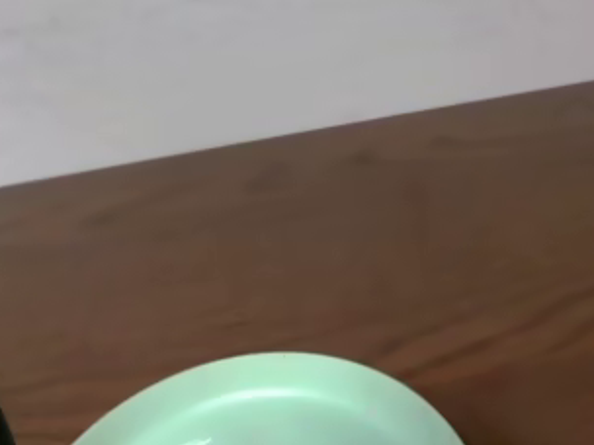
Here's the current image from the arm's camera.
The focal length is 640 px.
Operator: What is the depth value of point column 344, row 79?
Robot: Approximately 0.602 metres.
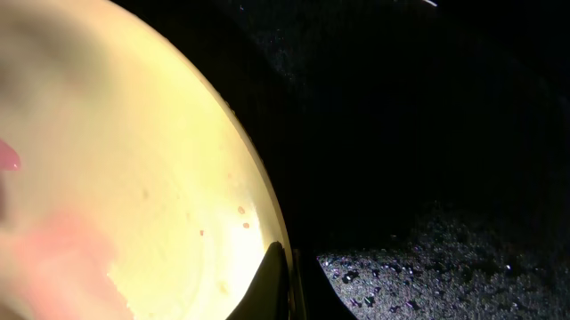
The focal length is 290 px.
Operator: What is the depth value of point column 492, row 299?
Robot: Approximately 0.089 metres.
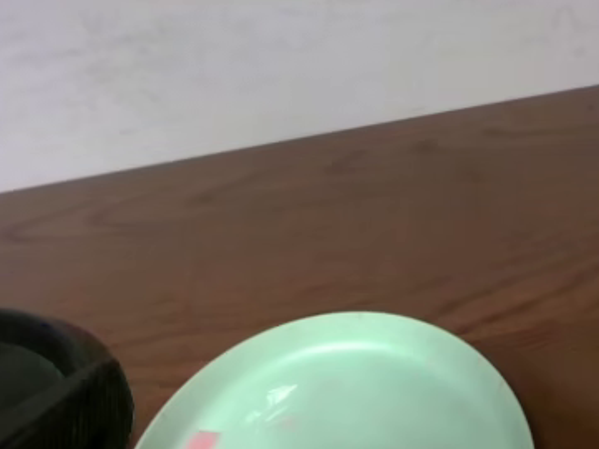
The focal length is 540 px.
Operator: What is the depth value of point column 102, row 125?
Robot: Approximately 0.618 metres.
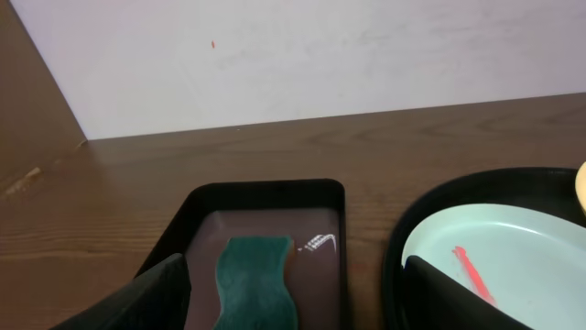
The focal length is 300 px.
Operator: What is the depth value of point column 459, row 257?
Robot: Approximately 0.277 metres.
